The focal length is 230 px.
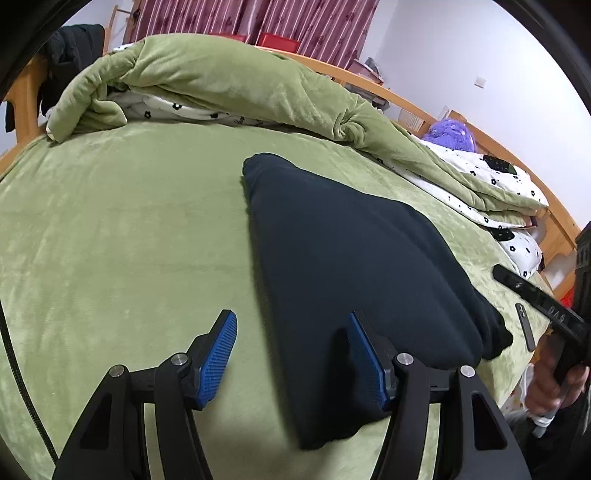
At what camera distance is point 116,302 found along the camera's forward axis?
0.160 metres

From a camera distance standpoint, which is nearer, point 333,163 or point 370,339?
point 370,339

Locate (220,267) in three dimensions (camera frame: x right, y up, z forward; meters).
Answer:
(-0.072, -0.011, 0.223)

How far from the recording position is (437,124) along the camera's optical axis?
97.1cm

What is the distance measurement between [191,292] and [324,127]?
57.6cm

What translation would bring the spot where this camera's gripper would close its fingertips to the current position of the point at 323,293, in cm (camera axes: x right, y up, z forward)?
(2.3, 0.8, 3.4)

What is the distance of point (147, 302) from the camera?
173 mm

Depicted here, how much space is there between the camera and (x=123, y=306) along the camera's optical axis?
161mm

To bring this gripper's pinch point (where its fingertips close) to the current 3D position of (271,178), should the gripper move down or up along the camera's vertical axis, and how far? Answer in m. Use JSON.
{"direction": "up", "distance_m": 0.134}

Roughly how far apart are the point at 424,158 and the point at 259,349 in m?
0.709

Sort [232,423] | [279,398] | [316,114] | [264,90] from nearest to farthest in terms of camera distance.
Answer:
[232,423] → [279,398] → [264,90] → [316,114]

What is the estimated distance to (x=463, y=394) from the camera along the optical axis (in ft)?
0.163

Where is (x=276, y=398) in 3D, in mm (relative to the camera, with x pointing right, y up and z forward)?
(-13, -111, 153)

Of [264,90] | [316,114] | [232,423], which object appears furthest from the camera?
[316,114]

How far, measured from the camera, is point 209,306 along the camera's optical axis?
0.191 meters

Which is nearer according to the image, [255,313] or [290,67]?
[255,313]

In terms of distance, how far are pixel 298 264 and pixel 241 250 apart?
85 mm

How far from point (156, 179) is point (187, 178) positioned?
1.99 inches

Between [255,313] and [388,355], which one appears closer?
[388,355]

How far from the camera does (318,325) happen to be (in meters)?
0.149

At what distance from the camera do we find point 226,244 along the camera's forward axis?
246 mm

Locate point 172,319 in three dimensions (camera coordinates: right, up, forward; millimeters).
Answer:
(-103, -54, 171)

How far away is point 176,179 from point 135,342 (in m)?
0.250

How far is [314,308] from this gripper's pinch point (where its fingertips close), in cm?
3.3

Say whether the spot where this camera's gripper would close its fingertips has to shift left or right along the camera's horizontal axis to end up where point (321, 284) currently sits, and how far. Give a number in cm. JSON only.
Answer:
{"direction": "right", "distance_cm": 2.3}

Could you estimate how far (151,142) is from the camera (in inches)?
14.34

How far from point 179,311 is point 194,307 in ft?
0.048
